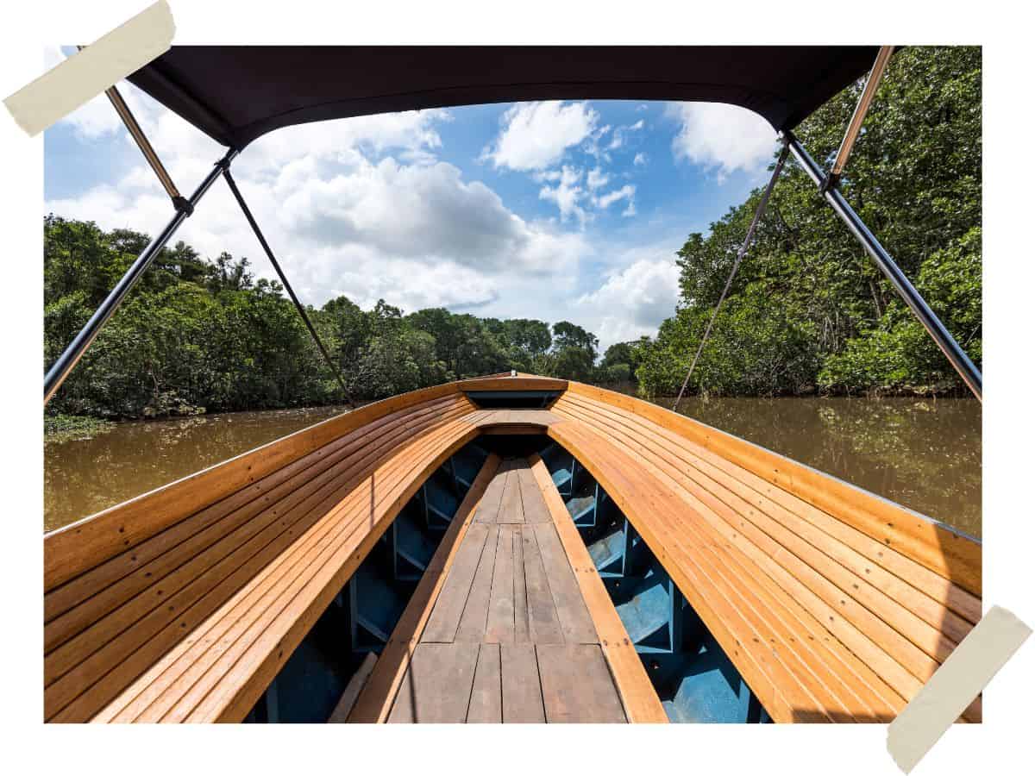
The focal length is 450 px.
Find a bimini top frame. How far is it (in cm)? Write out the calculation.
Pixel: (486, 76)
Edge pixels: (123, 119), (869, 97)
Apparent span = sqrt((869 - 123)^2 + (119 - 97)^2) = 746 px
Real span ≈ 161.9 cm
Depth = focal length * real span / apparent span = 450 * 161.9 / 746 = 97.7 cm
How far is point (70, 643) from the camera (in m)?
0.74
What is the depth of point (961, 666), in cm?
61.7
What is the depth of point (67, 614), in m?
0.75
